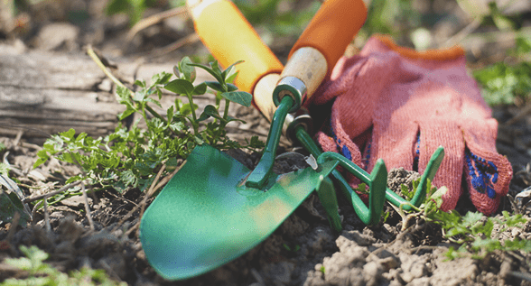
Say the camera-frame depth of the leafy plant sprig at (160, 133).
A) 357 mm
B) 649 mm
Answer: A
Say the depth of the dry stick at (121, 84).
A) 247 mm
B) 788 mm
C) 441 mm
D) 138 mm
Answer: C
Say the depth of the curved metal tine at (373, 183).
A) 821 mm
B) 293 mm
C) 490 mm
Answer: B
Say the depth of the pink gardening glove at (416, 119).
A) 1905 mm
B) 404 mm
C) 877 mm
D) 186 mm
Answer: B
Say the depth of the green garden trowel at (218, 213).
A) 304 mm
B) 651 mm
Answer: A
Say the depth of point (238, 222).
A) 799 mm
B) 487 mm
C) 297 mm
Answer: C
